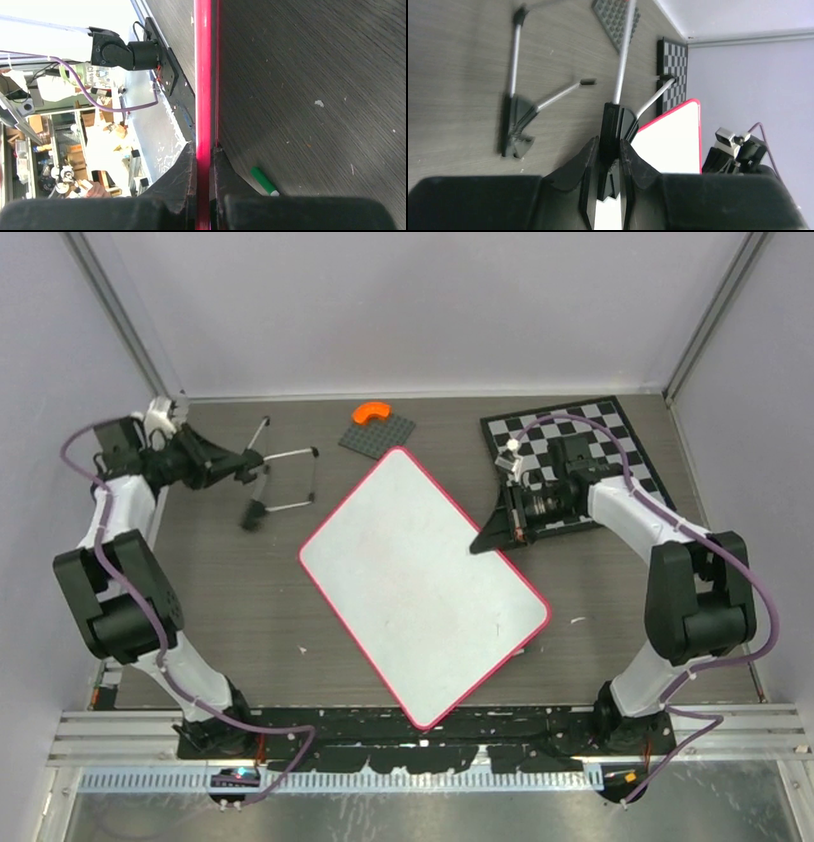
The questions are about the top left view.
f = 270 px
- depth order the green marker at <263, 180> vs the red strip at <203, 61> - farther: The green marker.
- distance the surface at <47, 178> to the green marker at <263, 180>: 4.366 m.
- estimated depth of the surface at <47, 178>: 3.910 m.
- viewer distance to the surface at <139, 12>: 0.704 m.
